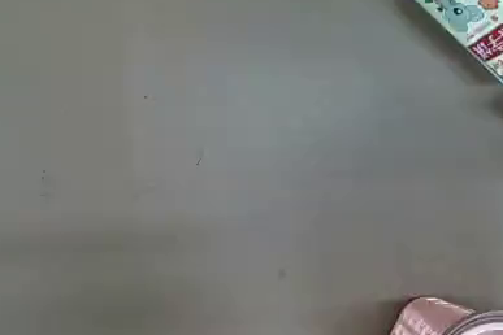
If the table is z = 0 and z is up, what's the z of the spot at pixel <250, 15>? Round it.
0 centimeters
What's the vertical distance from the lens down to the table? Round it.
63 centimeters
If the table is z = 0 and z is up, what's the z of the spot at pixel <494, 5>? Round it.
11 centimeters
